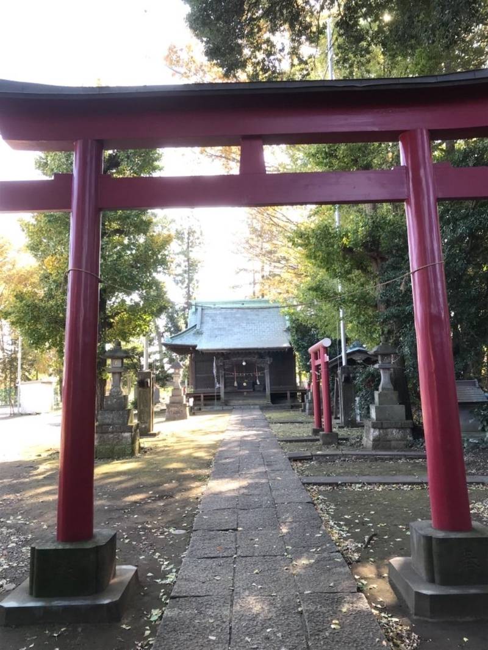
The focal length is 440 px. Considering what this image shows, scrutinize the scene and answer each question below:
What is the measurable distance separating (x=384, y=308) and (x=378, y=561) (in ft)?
23.9

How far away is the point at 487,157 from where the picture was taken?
26.1ft

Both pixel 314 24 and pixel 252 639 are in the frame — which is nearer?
pixel 252 639

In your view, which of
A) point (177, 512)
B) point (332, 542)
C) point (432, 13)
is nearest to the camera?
point (332, 542)

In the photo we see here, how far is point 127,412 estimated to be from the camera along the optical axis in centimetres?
947

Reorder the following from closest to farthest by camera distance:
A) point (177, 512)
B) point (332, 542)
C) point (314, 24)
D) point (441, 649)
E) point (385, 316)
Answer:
point (441, 649) < point (332, 542) < point (177, 512) < point (314, 24) < point (385, 316)

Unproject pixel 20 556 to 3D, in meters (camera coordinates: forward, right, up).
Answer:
(3.95, -2.02, -2.09)

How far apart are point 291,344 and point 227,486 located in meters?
16.4

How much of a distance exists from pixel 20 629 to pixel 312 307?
13112 mm

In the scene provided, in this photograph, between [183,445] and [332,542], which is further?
[183,445]

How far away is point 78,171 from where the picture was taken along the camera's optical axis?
329 centimetres

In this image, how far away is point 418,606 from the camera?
267 cm

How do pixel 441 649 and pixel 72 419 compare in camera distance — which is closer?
pixel 441 649

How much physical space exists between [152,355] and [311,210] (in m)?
23.1

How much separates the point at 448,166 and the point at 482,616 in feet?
10.1

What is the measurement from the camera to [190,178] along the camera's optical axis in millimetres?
3355

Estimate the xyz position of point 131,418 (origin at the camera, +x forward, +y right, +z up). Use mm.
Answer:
(9562, -2461, -2047)

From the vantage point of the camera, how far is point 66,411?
3.05 meters

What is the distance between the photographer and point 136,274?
9805 millimetres

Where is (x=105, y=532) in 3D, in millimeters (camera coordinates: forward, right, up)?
(3135, -990, -1484)

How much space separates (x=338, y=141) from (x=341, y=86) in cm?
47

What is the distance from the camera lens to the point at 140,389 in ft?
41.4

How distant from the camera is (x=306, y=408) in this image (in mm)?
18125
